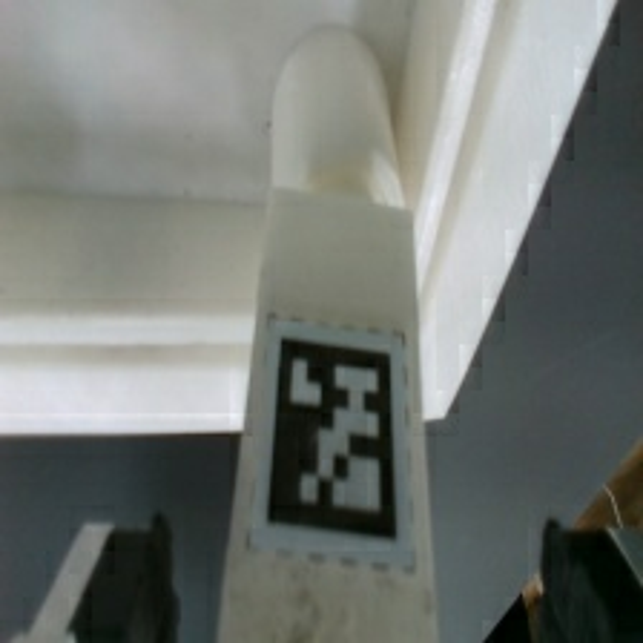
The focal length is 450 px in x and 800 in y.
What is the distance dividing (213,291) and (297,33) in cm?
4.7

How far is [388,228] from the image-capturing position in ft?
0.33

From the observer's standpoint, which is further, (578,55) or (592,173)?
(592,173)

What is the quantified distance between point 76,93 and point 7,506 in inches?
5.78

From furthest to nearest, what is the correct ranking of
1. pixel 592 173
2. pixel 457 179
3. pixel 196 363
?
pixel 592 173 → pixel 196 363 → pixel 457 179

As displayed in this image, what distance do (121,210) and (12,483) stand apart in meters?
0.12

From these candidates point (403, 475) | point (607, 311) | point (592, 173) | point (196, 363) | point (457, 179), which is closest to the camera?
point (403, 475)

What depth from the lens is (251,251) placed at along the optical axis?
139 mm

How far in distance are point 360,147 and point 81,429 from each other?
0.10 m

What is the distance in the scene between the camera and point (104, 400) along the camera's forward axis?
13.8 centimetres

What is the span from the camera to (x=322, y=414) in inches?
3.22

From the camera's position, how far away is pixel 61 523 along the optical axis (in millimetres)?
223

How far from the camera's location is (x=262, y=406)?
81mm

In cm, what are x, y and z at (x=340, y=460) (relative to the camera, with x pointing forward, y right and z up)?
(7.9, 0.2, -1.4)

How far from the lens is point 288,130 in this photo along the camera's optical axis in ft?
0.38

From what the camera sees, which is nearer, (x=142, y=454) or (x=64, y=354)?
(x=64, y=354)

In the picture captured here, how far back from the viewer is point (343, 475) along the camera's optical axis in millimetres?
78

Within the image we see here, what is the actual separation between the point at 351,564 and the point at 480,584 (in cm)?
29.0

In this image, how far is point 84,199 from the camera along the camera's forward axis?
0.447ft

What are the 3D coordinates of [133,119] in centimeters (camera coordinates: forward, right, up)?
(12.6, -5.3, 3.1)

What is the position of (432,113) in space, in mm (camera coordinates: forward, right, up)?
(106, 25, 27)

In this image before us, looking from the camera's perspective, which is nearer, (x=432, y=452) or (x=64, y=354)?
(x=64, y=354)

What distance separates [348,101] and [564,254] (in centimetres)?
10.5
